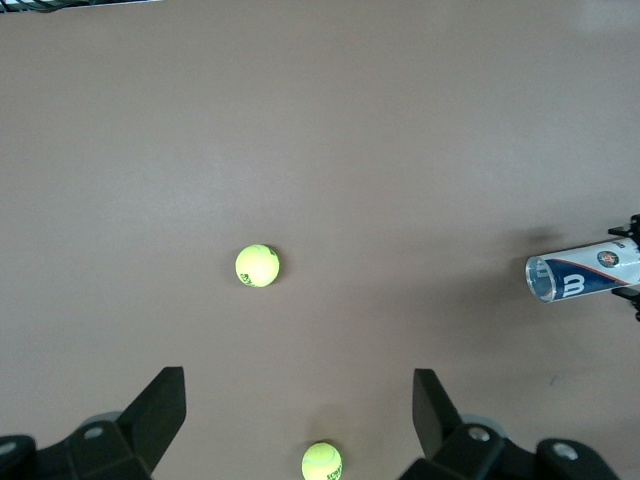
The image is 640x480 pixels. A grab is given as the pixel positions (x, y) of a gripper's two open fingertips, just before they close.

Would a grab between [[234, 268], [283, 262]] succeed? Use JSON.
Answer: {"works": true}

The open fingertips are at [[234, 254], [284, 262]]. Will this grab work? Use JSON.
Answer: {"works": true}

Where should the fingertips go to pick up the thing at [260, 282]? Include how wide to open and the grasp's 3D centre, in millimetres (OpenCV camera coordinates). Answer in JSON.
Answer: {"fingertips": [[241, 243], [276, 285]], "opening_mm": 87, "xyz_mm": [-102, 33, 624]}

